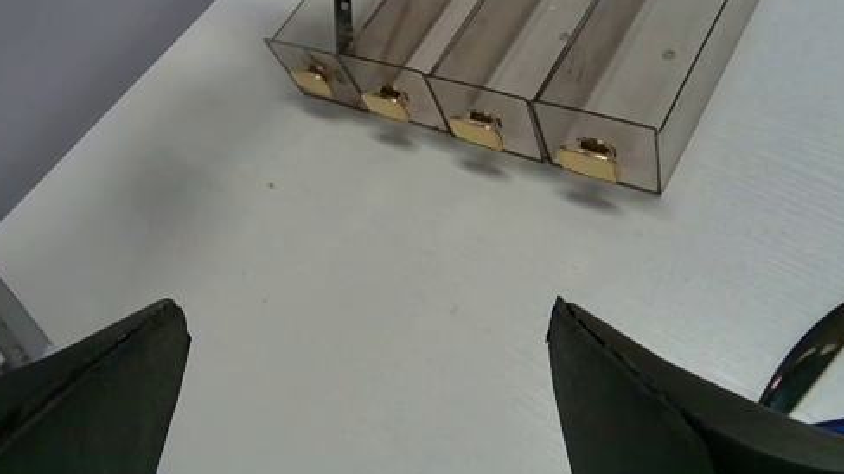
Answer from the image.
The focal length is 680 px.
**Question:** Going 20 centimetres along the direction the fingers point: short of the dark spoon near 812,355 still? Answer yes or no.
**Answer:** no

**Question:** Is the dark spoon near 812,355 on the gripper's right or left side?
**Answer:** right

